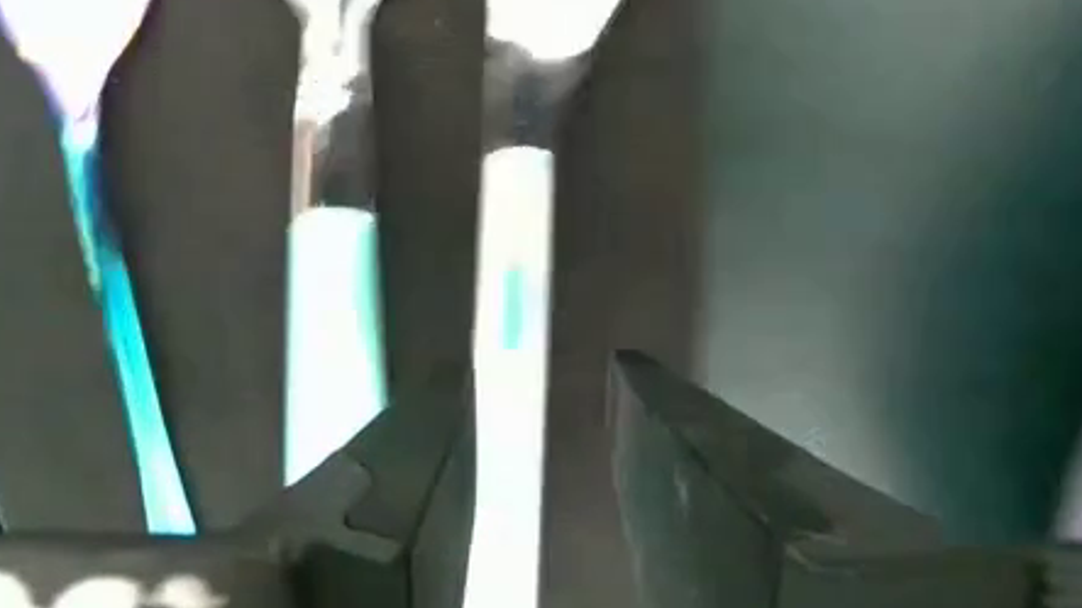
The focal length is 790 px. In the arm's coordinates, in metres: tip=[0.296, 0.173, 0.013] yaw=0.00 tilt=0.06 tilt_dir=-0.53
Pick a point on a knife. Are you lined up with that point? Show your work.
Knife: pixel (511, 267)
Where the gripper would land: (543, 351)
Error right in the image: about -0.005 m
Error up in the image: about 0.013 m
Image right, in the arm's axes = (cos(yaw), sin(yaw)) = (cos(0.00), sin(0.00)) = (1.000, 0.000)
Image up, in the arm's axes = (-sin(yaw), cos(yaw)) = (0.000, 1.000)
Move = error right * image right + error up * image up = -0.005 * (1.000, 0.000) + 0.013 * (0.000, 1.000) = (-0.005, 0.013) m
New position = tip + move = (0.296, 0.173) + (-0.005, 0.013) = (0.291, 0.186) m
Length of the move = sqrt((-0.005)^2 + 0.013^2) = 0.014 m
Lined up (within 0.02 m)? 0.014 < 0.02, so yes
